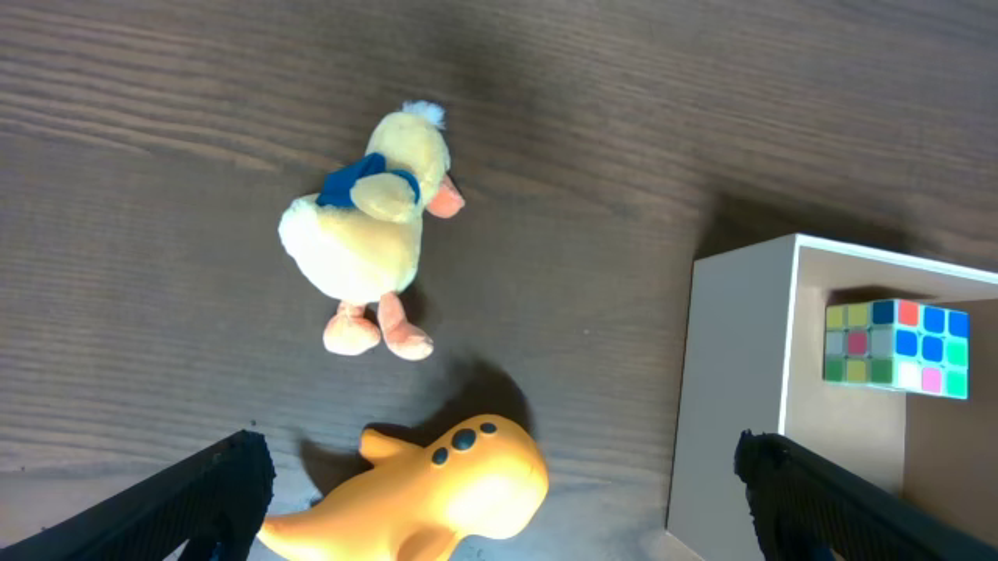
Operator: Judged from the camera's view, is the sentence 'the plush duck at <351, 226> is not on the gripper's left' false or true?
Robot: False
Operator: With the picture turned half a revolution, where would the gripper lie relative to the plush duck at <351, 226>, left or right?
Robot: Left
